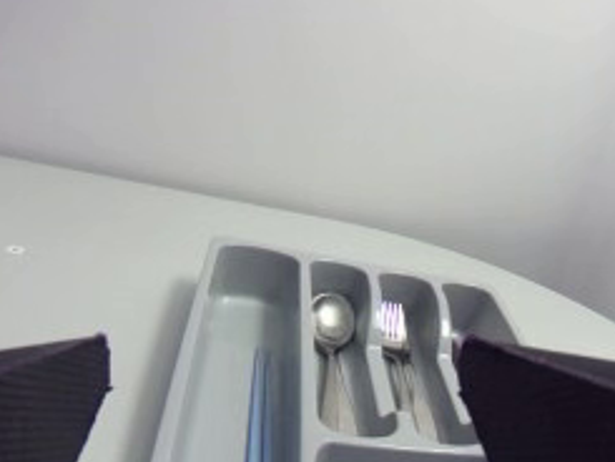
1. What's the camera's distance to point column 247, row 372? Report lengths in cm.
44.6 centimeters
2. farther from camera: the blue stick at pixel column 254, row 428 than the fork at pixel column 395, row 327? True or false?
False
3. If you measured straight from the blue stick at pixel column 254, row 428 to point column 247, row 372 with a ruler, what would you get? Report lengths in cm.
6.9 centimeters
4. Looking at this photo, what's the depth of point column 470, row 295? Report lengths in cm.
55.5 centimeters
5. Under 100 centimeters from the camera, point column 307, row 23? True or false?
True
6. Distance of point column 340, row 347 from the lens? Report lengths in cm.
49.6 centimeters
